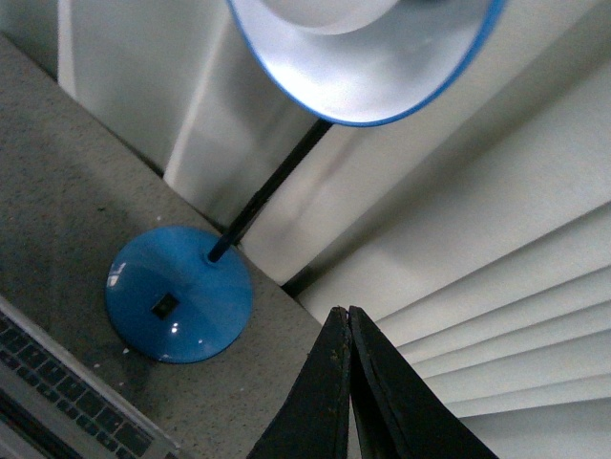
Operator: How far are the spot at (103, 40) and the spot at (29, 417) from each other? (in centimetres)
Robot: The segment joining the spot at (103, 40) and the spot at (29, 417) has a length of 33.5cm.
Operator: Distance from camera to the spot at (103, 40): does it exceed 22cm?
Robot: Yes
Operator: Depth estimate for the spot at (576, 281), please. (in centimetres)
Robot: The scene depth at the spot at (576, 281) is 25.3cm.
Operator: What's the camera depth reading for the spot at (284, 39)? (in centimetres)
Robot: The camera sees the spot at (284, 39) at a depth of 15.3cm.
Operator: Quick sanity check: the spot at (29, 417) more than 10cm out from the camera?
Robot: Yes
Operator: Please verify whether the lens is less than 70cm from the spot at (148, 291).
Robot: Yes
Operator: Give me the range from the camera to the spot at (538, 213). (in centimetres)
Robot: In camera coordinates, the spot at (538, 213) has a depth of 23.5cm.
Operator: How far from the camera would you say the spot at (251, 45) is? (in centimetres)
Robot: The camera is separated from the spot at (251, 45) by 16.0cm.
